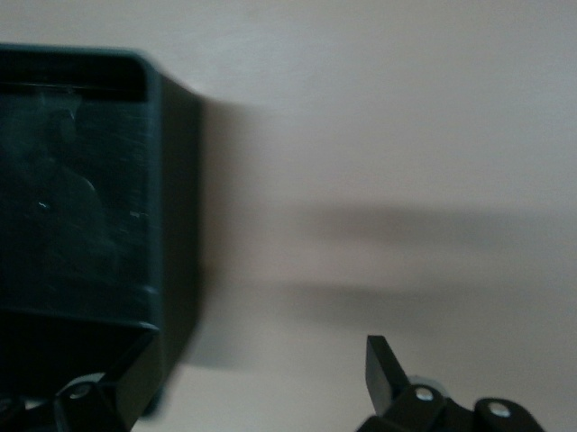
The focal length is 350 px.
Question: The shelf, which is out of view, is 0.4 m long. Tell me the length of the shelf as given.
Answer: The shelf is given as 0.4 m long.

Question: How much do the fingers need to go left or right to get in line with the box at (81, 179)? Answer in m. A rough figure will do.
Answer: 0.18m left

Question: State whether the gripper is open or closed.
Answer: The gripper is open, with a wide gap between its two fingers.

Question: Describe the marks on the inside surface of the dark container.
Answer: The inside surface has faint pale smudges and small light specks.

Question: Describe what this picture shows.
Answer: A dark, open container sits at the left on a plain pale surface with soft shadows, and two black gripper fingers reach in from the bottom edge.

